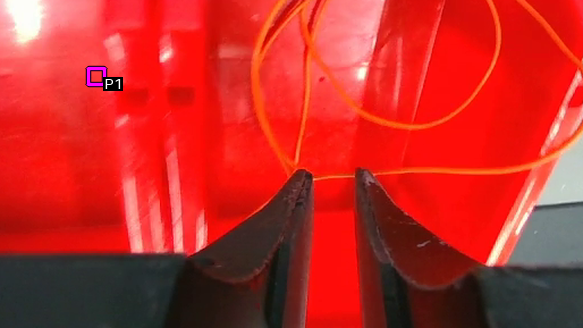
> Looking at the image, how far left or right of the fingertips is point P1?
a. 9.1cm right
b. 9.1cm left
b. 9.1cm left
